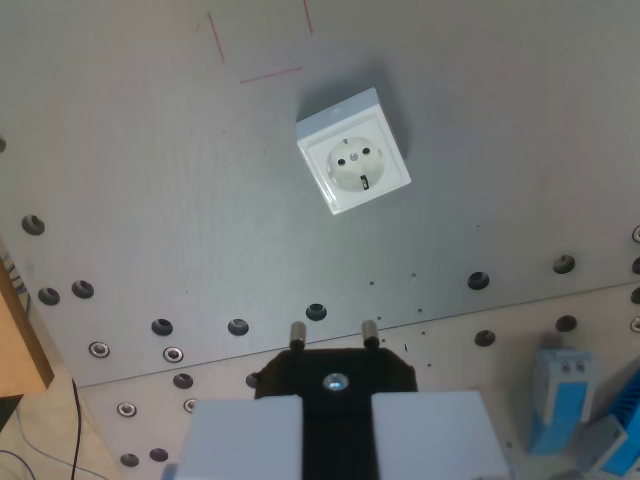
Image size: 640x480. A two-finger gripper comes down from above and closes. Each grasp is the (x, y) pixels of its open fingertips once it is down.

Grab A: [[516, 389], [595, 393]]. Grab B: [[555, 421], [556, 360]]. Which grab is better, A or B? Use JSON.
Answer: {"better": "A", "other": "too_narrow"}

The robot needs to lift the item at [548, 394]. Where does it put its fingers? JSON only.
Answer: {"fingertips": [[511, 397], [603, 386]]}

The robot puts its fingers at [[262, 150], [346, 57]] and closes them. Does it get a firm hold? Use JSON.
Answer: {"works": false, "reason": "slips"}

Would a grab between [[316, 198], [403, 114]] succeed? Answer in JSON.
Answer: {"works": true}

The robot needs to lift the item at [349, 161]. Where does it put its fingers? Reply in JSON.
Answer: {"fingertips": [[301, 171], [407, 125]]}

